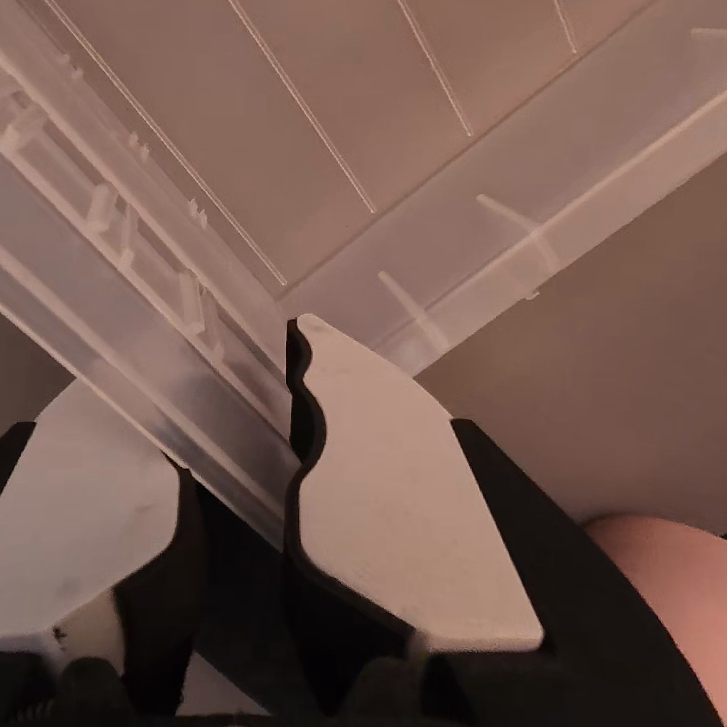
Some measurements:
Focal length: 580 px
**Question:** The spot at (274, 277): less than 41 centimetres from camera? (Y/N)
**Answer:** Y

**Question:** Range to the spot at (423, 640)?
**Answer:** 6.6 centimetres

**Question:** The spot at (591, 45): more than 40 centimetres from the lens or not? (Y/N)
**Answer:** N

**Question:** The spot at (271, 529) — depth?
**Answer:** 10.0 centimetres

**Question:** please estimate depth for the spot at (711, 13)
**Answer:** 17.1 centimetres

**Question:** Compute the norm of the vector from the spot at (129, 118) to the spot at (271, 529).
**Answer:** 11.2 centimetres

